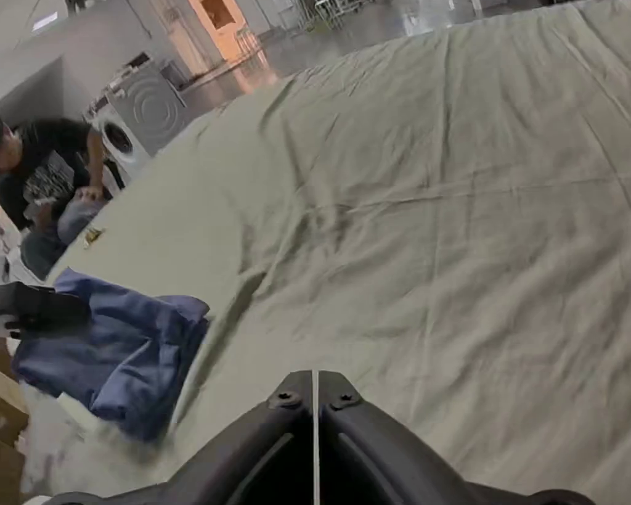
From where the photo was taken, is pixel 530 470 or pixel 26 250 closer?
pixel 530 470

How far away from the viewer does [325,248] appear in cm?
40.4

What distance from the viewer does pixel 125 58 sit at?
240.30 inches

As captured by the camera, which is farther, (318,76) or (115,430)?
(318,76)

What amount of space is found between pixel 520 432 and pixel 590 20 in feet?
2.841

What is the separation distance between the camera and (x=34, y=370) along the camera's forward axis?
0.300 meters

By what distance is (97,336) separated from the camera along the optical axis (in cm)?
35.8

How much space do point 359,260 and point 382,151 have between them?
0.205 metres

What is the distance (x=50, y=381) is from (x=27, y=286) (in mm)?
111

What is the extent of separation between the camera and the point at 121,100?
2245mm

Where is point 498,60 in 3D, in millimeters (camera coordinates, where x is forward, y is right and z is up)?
(544, 354, 363)

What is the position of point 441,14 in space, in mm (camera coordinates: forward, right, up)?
(2903, 1316, 2434)

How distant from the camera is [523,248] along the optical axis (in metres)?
0.282

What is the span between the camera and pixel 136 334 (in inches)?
14.56

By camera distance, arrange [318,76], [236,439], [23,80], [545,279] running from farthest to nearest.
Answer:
1. [23,80]
2. [318,76]
3. [545,279]
4. [236,439]

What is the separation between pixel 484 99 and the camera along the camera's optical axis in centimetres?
46.7

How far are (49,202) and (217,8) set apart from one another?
22.716 feet

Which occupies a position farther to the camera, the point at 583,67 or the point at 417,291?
the point at 583,67

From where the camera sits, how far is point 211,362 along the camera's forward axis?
1.171ft

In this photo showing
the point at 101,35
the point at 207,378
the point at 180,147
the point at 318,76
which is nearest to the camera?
the point at 207,378

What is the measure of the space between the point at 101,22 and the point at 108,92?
5898 mm

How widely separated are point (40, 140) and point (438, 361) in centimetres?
168.2

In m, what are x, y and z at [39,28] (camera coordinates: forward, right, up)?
(4.592, -5.651, 4.393)
